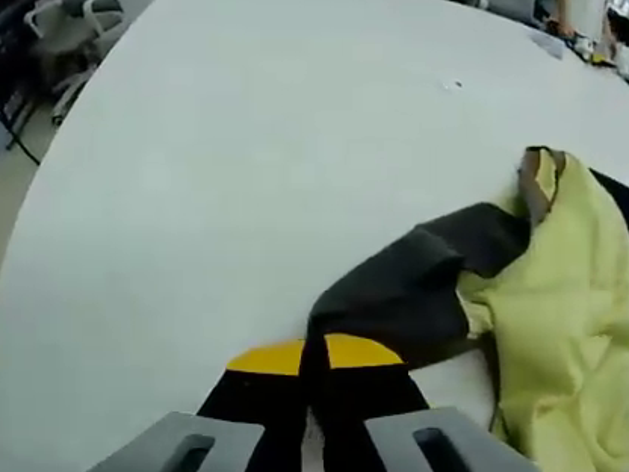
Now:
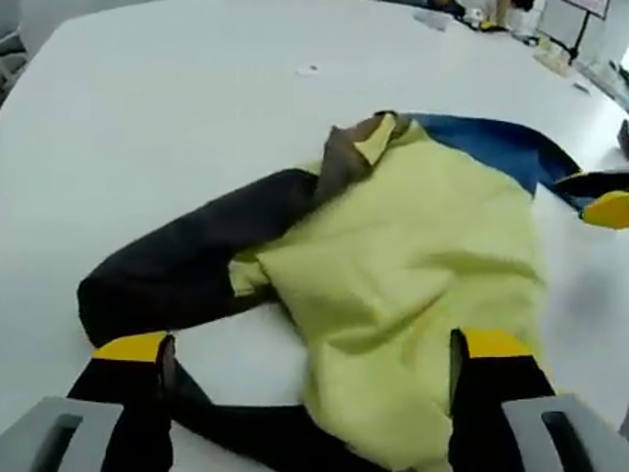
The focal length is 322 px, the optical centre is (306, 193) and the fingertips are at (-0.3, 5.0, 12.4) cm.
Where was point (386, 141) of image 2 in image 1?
[553, 181]
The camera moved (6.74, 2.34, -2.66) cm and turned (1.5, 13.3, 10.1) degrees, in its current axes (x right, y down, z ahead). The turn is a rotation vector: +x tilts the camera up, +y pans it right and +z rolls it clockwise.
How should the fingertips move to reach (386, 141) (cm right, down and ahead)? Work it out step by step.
Same point in image 1: (553, 181)
Lens distortion: too large to triangulate
Estimated depth ≈ 30.9 cm
Right of the camera ≈ 7.9 cm
Down from the camera ≈ -5.2 cm
From the fingertips = (right, down, depth) − fingertips = (7.9, -5.2, 30.9) − (-0.3, 5.0, 12.4) = (8.2, -10.2, 18.5) cm
Between the fingers? no
